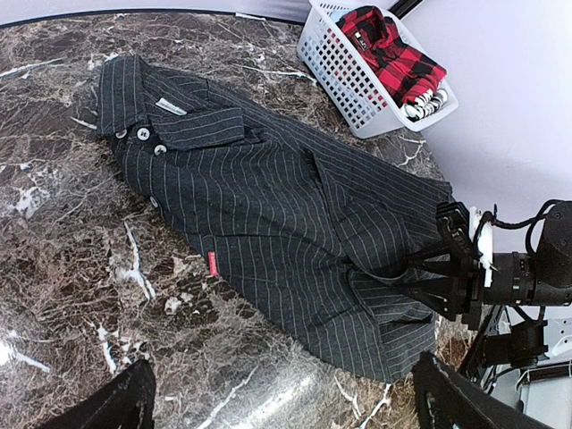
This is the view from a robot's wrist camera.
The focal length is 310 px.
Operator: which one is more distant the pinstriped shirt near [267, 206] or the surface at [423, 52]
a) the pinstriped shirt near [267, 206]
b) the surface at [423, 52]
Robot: b
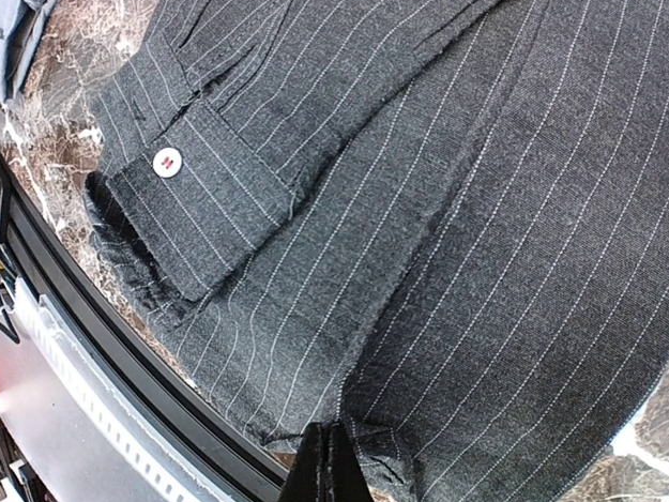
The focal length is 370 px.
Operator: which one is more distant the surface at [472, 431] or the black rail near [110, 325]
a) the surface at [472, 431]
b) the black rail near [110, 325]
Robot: b
